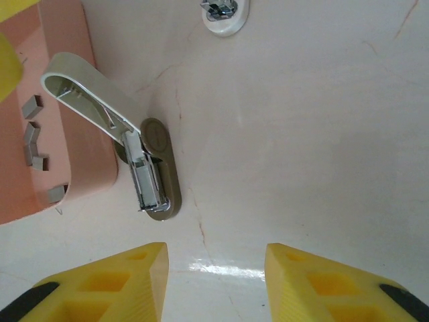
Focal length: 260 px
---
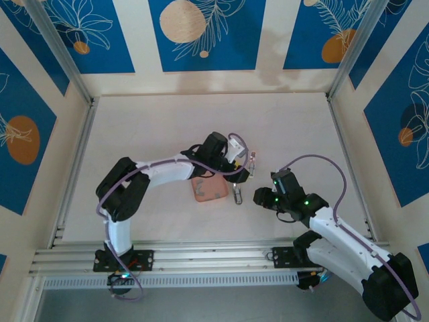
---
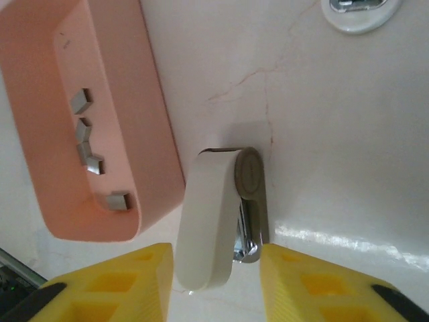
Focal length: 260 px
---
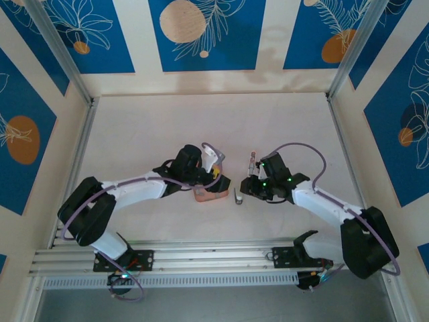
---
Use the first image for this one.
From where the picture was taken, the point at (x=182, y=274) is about 0.176 m away.
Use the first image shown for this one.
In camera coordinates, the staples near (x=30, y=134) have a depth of 0.246 m.
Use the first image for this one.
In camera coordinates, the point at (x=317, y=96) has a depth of 0.135 m.
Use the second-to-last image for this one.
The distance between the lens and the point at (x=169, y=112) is 0.169 m.
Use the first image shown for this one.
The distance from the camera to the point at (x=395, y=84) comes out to 0.119 m.
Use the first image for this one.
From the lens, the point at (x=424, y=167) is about 0.114 m away.
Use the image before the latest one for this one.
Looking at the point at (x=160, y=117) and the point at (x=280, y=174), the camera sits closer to the point at (x=280, y=174).
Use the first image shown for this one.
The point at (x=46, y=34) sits 0.170 m from the camera.
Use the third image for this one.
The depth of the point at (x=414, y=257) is 0.106 m.
